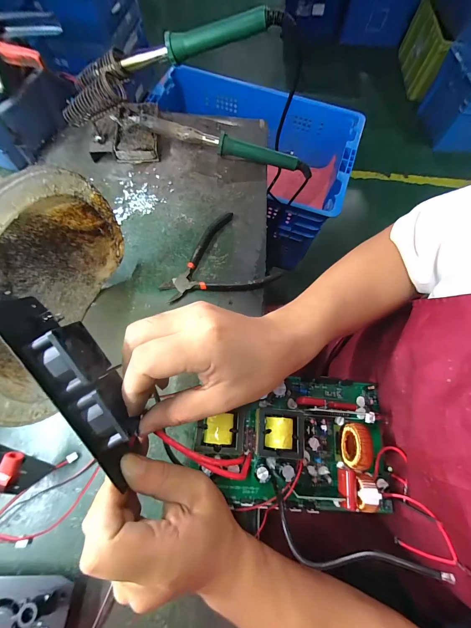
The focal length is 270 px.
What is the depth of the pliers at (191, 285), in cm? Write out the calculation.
Edge pixels: (159, 288), (281, 273)
Real span across the line of sight ≈ 16.3 cm
Span in pixels = sqrt((281 - 159)^2 + (288 - 273)^2) = 123 px
Depth = focal length * real span / span in pixels = 270 * 16.3 / 123 = 35.8 cm
